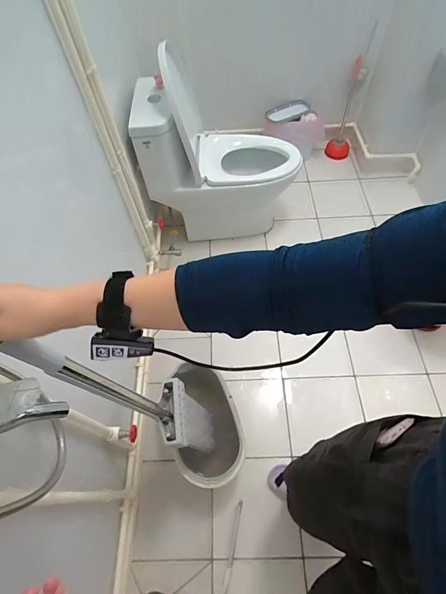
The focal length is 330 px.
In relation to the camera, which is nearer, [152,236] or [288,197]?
[152,236]

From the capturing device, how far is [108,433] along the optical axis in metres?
0.931

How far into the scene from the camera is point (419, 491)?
344 mm

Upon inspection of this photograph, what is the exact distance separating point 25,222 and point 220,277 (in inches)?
44.41

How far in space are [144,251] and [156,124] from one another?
509mm

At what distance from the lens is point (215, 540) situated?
3.845 ft

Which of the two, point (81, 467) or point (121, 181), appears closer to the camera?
point (81, 467)

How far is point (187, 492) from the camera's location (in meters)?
1.308

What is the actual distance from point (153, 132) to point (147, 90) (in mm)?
249

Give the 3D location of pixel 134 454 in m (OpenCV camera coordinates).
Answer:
(-0.302, 0.540, 1.141)

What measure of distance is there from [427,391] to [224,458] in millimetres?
746

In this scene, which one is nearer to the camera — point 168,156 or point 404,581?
point 404,581

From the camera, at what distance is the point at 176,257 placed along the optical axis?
1.709 meters

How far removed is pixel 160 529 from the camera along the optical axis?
119.8 centimetres

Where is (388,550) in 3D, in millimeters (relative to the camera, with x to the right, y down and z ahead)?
(185, 283, 371)

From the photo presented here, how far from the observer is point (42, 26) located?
31.15 inches

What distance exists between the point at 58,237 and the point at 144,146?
19.14 inches

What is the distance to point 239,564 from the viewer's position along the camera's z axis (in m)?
1.137

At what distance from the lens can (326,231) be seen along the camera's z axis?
6.111ft

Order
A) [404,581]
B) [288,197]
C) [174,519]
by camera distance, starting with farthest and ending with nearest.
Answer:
[288,197]
[174,519]
[404,581]

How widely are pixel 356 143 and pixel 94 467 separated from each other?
233.6 cm

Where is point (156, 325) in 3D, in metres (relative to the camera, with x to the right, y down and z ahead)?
(-0.073, 0.031, 0.365)

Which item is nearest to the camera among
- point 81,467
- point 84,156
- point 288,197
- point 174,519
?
point 81,467
